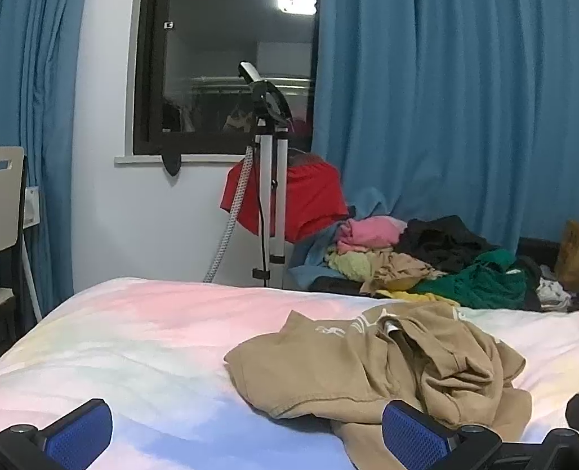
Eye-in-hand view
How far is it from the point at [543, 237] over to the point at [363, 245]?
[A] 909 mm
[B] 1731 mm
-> A
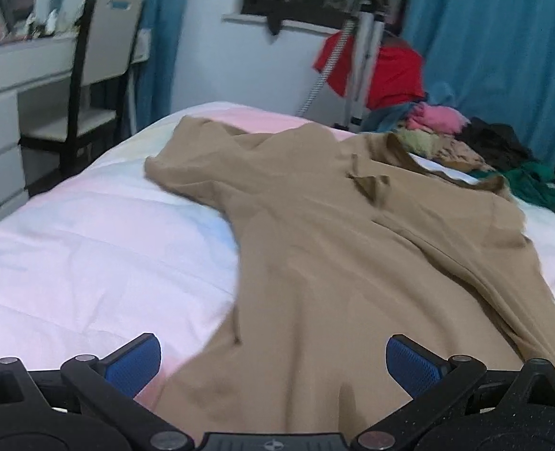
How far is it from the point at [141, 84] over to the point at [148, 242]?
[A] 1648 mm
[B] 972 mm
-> A
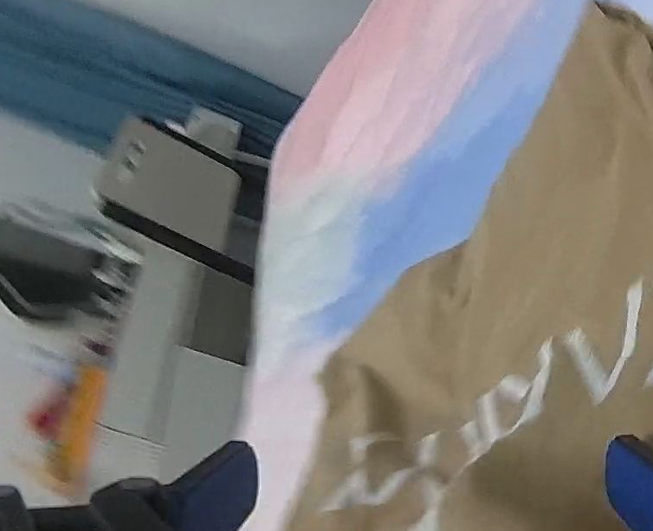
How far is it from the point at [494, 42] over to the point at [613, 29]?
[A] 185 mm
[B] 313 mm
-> A
